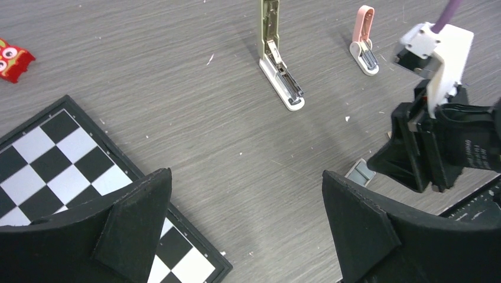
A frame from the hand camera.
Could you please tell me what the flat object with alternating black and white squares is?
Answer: It is a checkerboard.
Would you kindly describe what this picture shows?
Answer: A grey wood-look surface is seen from above with a black and white board, a few small objects and a red and yellow item on it, while black gripper fingers reach in from the bottom and another black and white device is at the right.
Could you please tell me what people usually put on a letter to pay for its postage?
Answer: A stamp
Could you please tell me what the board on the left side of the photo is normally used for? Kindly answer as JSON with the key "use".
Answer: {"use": "playing board games such as chess or checkers"}
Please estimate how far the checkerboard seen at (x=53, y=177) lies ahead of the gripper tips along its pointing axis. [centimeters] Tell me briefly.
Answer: 8.2 centimeters forward.
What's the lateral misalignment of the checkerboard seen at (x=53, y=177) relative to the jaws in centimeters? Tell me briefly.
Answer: Best guess: 23.6 centimeters to the left.
